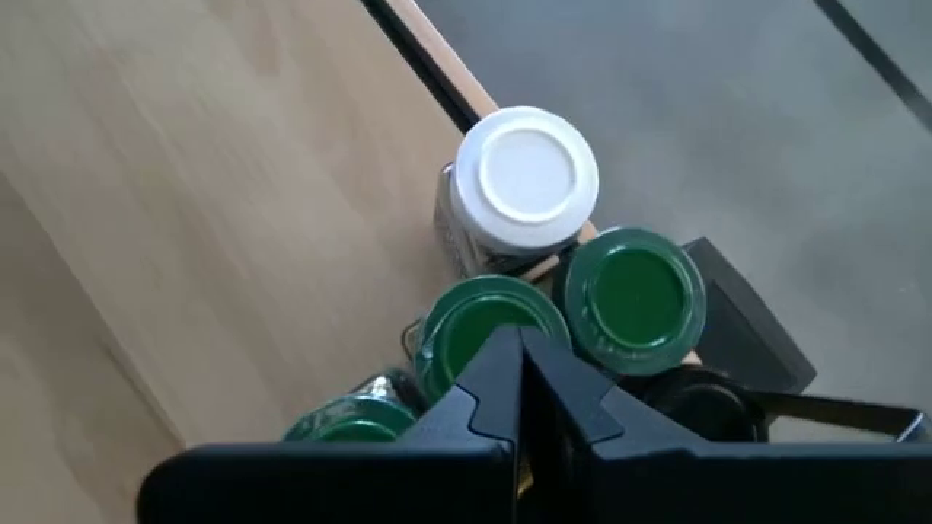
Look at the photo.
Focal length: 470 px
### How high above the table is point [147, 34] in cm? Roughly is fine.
0

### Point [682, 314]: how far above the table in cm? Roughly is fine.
11

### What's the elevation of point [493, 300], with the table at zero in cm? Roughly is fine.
11

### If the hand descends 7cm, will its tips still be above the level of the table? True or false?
true

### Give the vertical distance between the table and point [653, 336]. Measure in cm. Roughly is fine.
11

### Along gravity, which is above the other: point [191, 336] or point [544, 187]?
point [544, 187]

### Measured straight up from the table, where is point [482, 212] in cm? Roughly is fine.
11

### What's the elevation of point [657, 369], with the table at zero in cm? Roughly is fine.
11

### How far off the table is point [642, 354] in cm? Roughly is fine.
11

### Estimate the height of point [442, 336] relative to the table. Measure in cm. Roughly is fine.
11

